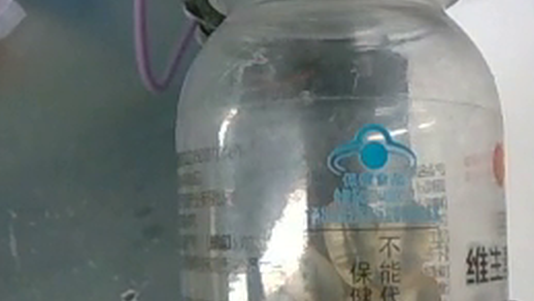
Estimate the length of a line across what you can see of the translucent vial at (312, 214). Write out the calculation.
Actual size ≈ 4.7 cm
Opposite edges: (179, 218), (503, 210)
Apparent size = √((503 − 179)² + (218 − 210)²) = 324 px
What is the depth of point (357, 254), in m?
0.106
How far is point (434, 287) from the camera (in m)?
0.109
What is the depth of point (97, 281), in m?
0.598
